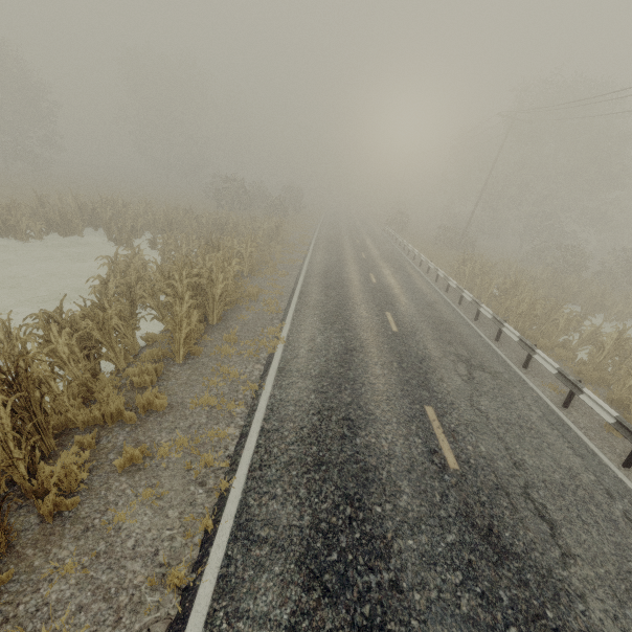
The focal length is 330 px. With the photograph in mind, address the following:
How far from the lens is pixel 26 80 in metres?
34.6

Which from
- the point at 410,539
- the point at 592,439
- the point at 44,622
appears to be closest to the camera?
the point at 44,622

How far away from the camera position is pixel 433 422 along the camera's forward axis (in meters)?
7.07

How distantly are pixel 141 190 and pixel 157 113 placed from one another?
15167 millimetres

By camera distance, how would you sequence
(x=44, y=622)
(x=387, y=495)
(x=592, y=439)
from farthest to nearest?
(x=592, y=439) > (x=387, y=495) > (x=44, y=622)

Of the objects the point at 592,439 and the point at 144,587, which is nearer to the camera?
the point at 144,587

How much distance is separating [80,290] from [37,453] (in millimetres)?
10164

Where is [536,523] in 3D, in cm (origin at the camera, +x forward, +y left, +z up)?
(516, -338, -319)

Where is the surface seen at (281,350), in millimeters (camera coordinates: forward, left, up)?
(9192, 932, -931)

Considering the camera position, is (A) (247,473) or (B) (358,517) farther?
(A) (247,473)

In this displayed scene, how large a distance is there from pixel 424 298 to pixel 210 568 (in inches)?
543

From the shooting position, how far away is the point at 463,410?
7.65 m

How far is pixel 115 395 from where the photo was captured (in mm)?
6245

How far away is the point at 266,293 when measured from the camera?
13.7m

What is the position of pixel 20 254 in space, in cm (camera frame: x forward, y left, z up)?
(1531, 1350, 280)

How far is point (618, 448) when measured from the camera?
7.72 metres

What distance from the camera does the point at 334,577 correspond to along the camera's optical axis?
4069mm

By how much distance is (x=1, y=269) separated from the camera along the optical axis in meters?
13.8

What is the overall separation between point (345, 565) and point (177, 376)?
17.2 ft

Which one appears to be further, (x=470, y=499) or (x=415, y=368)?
(x=415, y=368)

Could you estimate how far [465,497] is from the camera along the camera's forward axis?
5391mm
